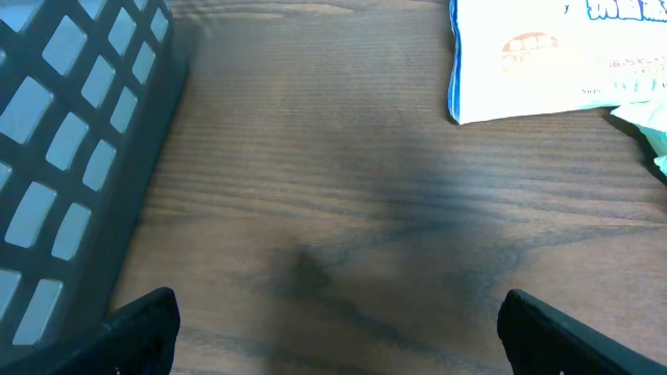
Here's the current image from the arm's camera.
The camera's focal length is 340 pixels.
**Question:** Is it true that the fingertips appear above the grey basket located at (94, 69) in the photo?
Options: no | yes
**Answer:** no

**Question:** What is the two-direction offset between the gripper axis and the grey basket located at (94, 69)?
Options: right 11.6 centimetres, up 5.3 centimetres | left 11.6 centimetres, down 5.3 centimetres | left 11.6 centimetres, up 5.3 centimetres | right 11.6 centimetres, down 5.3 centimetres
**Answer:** left 11.6 centimetres, up 5.3 centimetres

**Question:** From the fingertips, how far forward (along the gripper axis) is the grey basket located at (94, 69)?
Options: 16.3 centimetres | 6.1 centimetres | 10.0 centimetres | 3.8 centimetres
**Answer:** 10.0 centimetres

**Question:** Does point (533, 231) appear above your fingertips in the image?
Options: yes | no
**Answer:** yes

